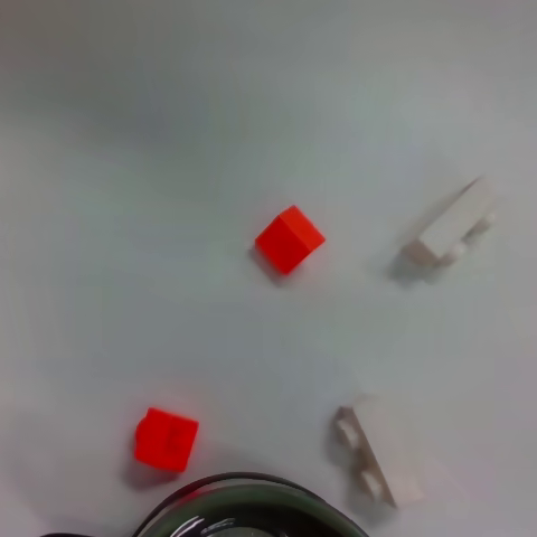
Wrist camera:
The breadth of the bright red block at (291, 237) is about 0.7 in.
